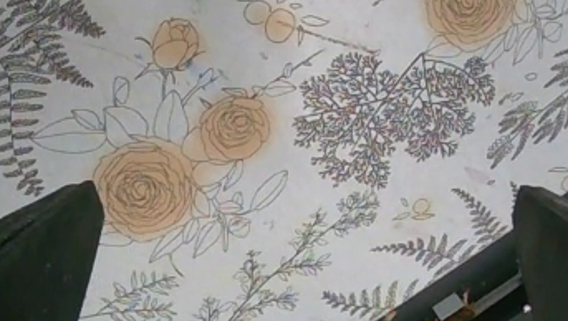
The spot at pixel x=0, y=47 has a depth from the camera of 24.2 centimeters.
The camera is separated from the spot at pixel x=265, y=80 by 26.8 centimeters.
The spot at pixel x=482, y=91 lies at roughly 29.2 centimeters from the camera.
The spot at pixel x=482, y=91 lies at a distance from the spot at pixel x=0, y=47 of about 18.6 centimeters.
